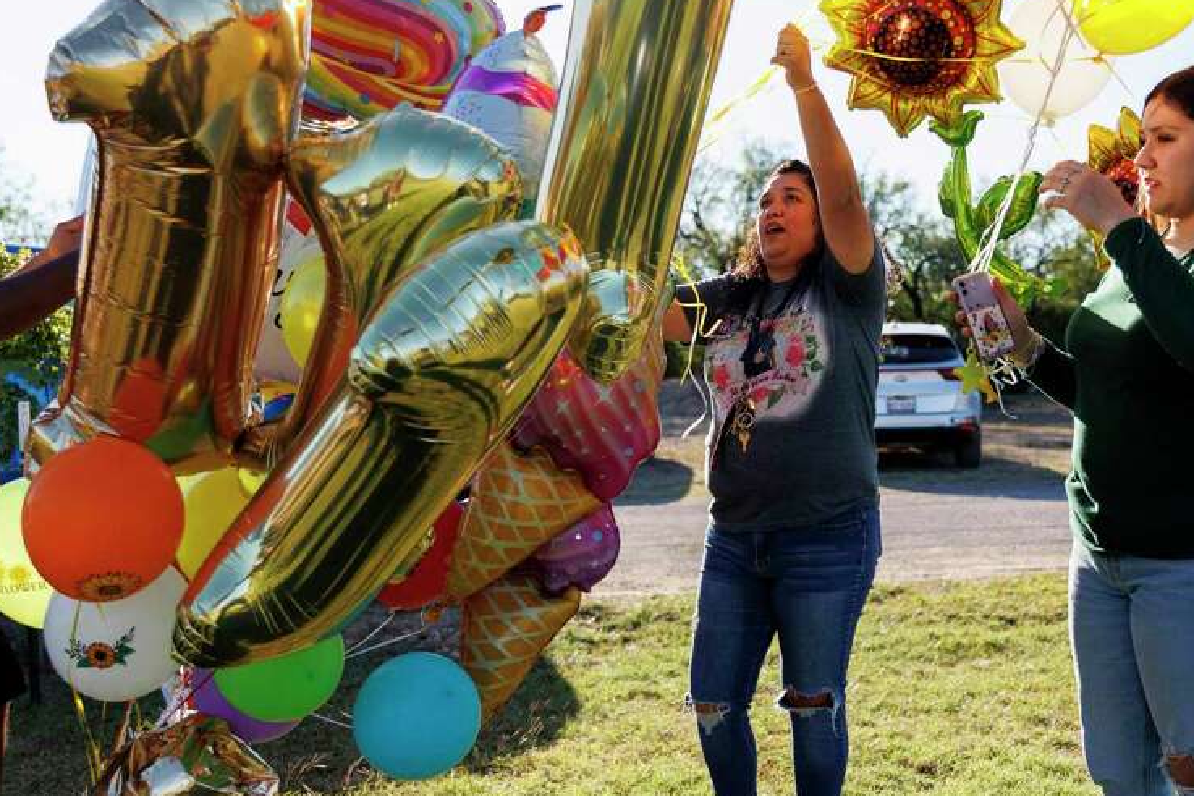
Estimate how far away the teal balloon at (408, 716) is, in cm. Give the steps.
Opposite edges: (351, 716), (481, 716)
Real size ≈ 21.3 cm
Apparent size = 481 - 351 = 130 px
Focal length ≈ 1280 px
Distance from the camera = focal length · real size / apparent size = 1280 · 21.3 / 130 = 209.7 cm
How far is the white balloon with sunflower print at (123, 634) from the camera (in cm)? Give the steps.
Opposite edges: (42, 634), (173, 634)
Real size ≈ 21.6 cm
Apparent size = 173 - 42 = 131 px
Distance from the camera = focal length · real size / apparent size = 1280 · 21.6 / 131 = 211.1 cm
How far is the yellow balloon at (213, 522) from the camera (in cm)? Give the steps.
Opposite edges: (261, 472), (186, 575)
Real size ≈ 21.5 cm
Apparent size = √((261 - 186)² + (575 - 472)²) = 127 px
Distance from the camera = focal length · real size / apparent size = 1280 · 21.5 / 127 = 216.7 cm
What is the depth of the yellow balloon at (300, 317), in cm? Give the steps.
Opposite edges: (321, 254), (298, 367)
Real size ≈ 18.8 cm
Apparent size = √((321 - 298)² + (367 - 254)²) = 115 px
Distance from the camera = focal length · real size / apparent size = 1280 · 18.8 / 115 = 209.3 cm
